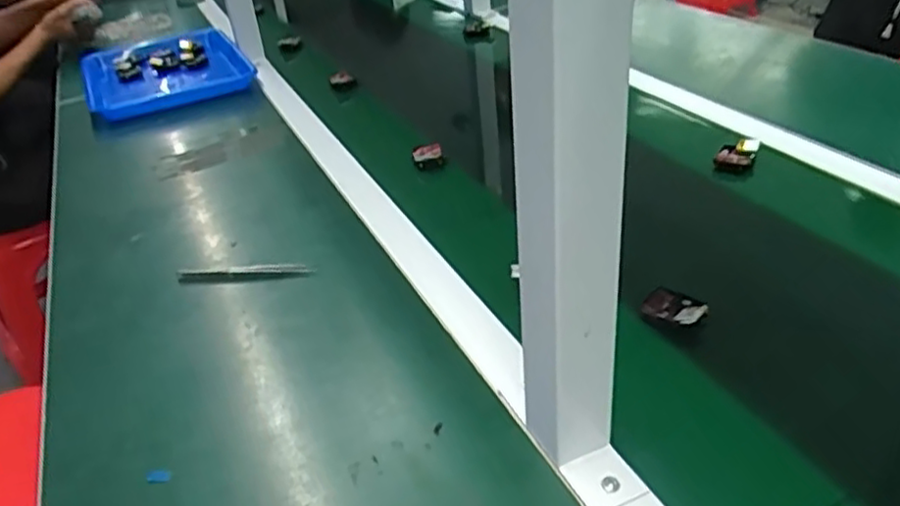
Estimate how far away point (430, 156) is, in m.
0.805
